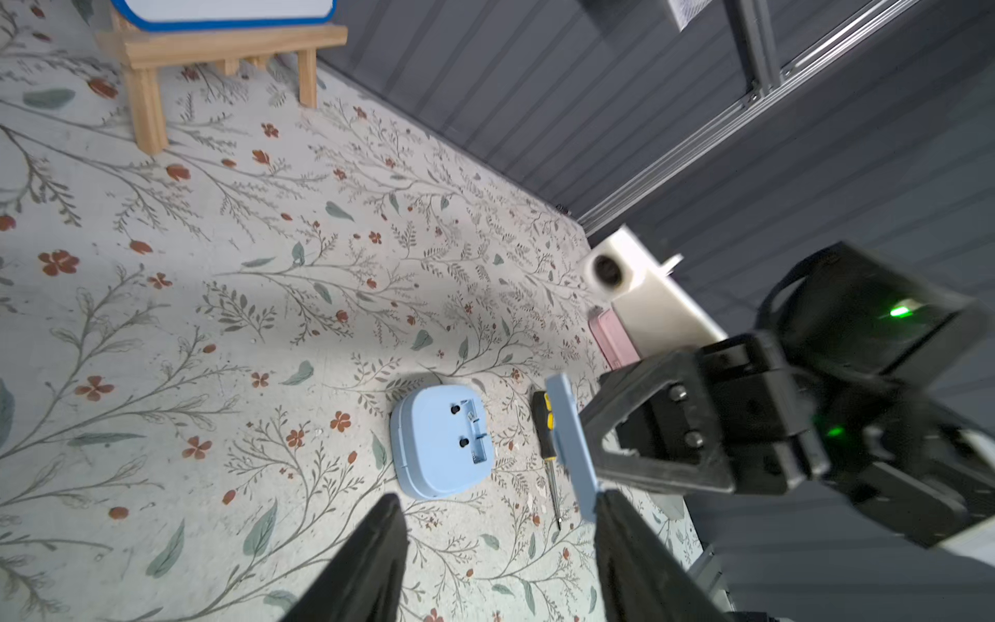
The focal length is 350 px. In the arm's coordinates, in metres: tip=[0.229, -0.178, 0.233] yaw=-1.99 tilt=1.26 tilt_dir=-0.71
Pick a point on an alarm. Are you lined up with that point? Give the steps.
Alarm: pixel (439, 444)
Going straight down, the gripper lands at: (268, 567)
Gap right in the picture ≈ 0.094 m
Gap up in the picture ≈ 0.086 m
Picture right, in the arm's axes = (cos(yaw), sin(yaw)) = (cos(-1.99), sin(-1.99)) = (-0.407, -0.913)
Picture up, in the arm's axes = (-sin(yaw), cos(yaw)) = (0.913, -0.407)
Move = gap right × picture right + gap up × picture up = 0.094 × (-0.407, -0.913) + 0.086 × (0.913, -0.407) = (0.040, -0.121) m
Goal = tip + move = (0.229, -0.178) + (0.040, -0.121) = (0.269, -0.299) m
Distance to move = √(0.040² + (-0.121)²) = 0.127 m
Lined up (within 0.02 m)? 0.127 ≥ 0.02, so no
